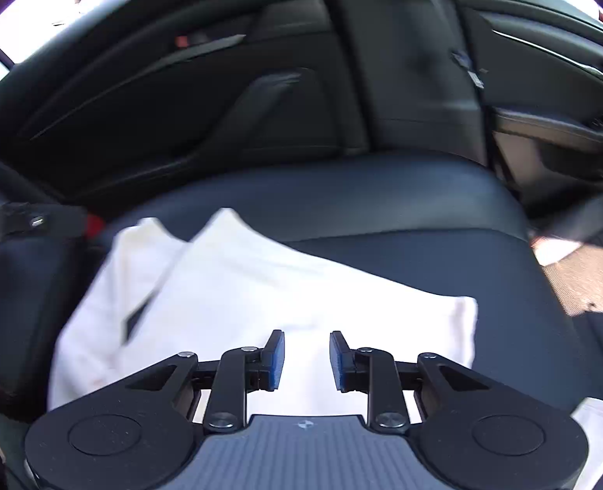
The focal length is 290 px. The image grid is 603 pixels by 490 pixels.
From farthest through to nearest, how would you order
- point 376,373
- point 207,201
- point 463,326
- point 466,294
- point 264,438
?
point 207,201, point 466,294, point 463,326, point 376,373, point 264,438

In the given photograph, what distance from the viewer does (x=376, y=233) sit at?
1.082ft

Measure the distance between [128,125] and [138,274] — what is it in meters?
0.315

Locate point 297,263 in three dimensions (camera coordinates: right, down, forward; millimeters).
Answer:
(-4, 18, 279)

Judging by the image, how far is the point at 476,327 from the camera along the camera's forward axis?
9.19 inches

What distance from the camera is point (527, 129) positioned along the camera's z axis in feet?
1.278

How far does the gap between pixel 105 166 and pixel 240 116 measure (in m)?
0.307

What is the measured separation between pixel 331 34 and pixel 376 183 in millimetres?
225

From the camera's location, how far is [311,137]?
0.447 metres

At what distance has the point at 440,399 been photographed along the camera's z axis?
5.8cm

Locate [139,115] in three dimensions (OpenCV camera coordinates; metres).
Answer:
(-0.266, -0.219, 0.389)

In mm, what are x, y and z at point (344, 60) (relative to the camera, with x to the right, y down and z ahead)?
(59, -266, 352)

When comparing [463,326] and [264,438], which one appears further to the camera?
[463,326]

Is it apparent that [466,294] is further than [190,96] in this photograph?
No

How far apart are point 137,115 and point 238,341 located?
1.342 feet

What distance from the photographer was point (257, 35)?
32.0 centimetres

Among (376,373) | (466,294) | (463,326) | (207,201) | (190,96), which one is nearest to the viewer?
(376,373)

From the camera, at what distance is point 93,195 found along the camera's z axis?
427 millimetres

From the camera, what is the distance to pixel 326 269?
27.8cm

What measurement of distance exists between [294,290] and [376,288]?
7.7 centimetres

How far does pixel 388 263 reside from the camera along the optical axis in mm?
295

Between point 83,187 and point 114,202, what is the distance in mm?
93

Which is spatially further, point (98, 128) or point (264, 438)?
point (98, 128)
